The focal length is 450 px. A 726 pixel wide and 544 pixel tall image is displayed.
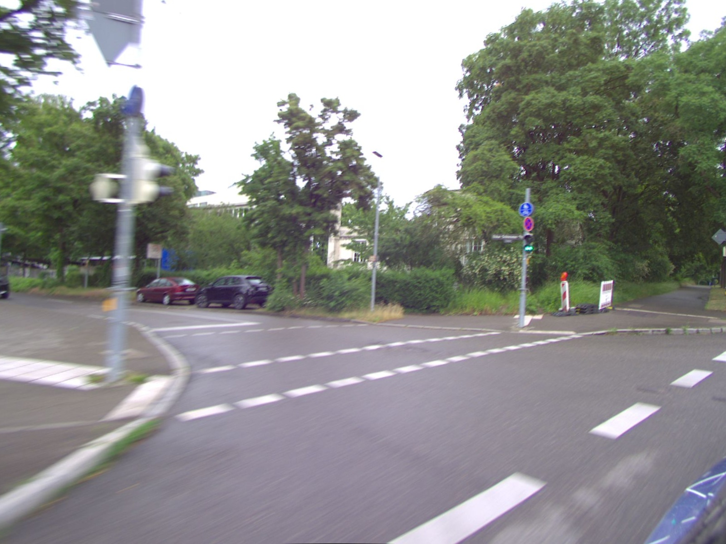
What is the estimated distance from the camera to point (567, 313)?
16.0 m

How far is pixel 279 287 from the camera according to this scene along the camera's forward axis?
732 inches

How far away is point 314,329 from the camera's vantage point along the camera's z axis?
463 inches

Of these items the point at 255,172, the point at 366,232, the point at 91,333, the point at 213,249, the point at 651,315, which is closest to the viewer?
the point at 91,333

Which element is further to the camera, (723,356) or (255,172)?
(255,172)

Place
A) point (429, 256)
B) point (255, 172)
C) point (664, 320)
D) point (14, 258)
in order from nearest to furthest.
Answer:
point (664, 320), point (255, 172), point (429, 256), point (14, 258)

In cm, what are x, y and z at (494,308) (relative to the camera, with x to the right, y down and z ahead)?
(495, 130, 1731)

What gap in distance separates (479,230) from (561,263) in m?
4.60

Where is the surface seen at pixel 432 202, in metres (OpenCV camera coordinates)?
(3.14, -3.04, 20.63)

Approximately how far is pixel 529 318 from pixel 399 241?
707cm

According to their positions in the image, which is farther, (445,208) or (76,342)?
(445,208)

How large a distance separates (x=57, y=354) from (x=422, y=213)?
14.9m

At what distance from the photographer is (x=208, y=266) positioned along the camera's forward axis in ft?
93.1

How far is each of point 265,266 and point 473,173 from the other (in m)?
12.2

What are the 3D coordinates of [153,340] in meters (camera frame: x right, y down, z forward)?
(-4.22, 1.32, 8.88)

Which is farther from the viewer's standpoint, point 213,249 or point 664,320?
point 213,249

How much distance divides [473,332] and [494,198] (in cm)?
1142

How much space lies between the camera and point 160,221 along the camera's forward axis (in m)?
26.0

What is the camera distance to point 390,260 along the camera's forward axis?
21.5 m

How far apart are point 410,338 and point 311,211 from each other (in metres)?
8.71

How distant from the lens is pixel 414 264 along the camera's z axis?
21384 millimetres

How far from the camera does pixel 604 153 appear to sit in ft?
67.3

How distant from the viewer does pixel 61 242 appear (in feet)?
106
